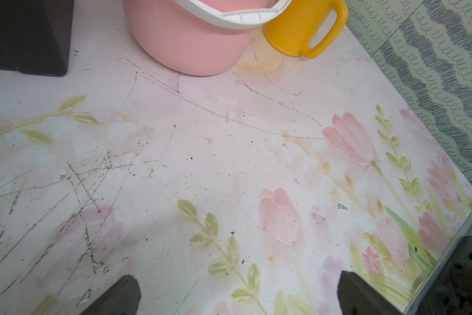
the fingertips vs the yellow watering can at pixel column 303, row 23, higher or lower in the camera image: Lower.
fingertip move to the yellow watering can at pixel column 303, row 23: 10.8 cm right, then 12.6 cm up, then 35.2 cm forward.
